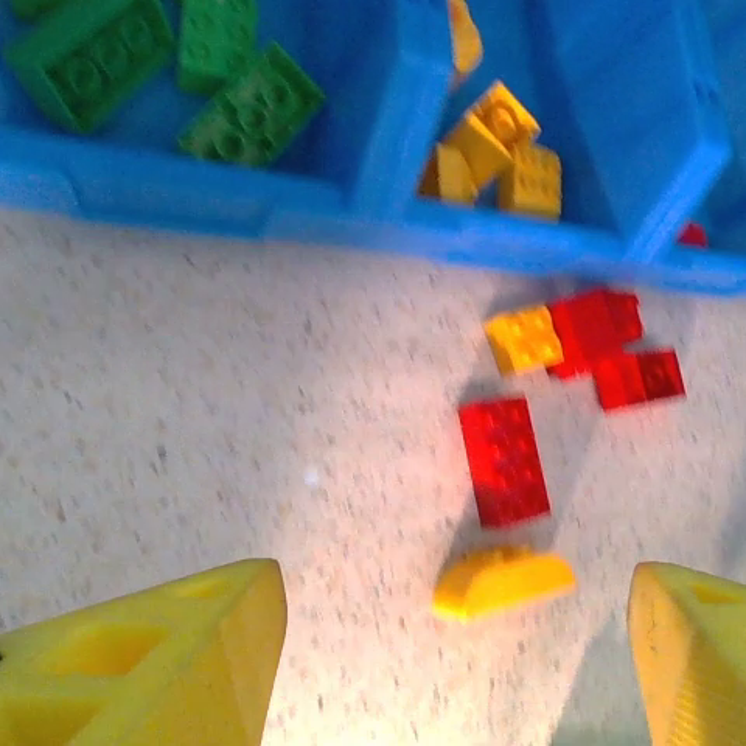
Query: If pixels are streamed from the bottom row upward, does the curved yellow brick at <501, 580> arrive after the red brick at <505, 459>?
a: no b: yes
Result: a: no
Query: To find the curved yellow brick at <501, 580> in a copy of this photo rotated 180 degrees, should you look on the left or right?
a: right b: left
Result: b: left
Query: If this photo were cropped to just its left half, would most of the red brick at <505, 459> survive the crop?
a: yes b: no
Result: b: no
